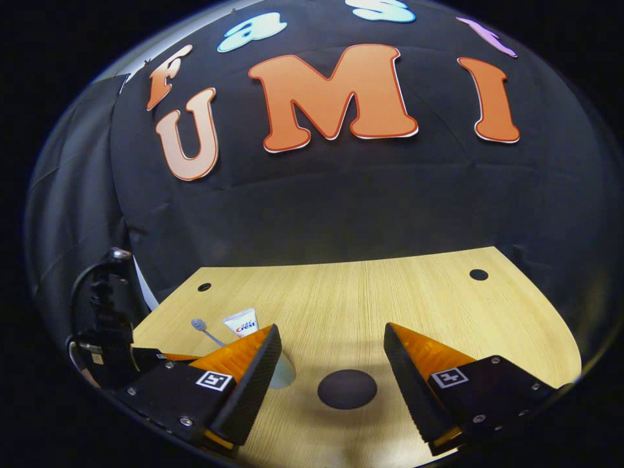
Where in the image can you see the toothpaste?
(241, 322)

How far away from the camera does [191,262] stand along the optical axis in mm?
819

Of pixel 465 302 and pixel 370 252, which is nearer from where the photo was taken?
pixel 465 302

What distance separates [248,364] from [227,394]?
31 millimetres

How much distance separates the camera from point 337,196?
0.52 metres

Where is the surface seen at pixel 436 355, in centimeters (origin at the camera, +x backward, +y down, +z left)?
(-8.2, 7.2, -6.6)

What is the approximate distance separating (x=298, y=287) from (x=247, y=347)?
1.440 ft

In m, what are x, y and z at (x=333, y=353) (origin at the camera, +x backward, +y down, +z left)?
(-0.305, 0.227, -0.035)

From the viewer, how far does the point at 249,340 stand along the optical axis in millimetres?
116

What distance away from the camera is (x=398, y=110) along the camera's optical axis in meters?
0.36

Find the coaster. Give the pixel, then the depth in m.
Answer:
(347, 388), 0.228 m

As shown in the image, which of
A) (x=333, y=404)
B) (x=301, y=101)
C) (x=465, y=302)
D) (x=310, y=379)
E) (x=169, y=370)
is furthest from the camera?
(x=301, y=101)

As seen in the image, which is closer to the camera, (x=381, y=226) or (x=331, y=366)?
(x=331, y=366)

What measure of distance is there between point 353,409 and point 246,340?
226mm

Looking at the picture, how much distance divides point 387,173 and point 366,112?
0.17 meters

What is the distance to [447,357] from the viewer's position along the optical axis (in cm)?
7.6

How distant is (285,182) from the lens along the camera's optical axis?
0.53 m

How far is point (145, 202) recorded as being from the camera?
2.231 ft

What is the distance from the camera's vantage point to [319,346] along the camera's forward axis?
0.33m
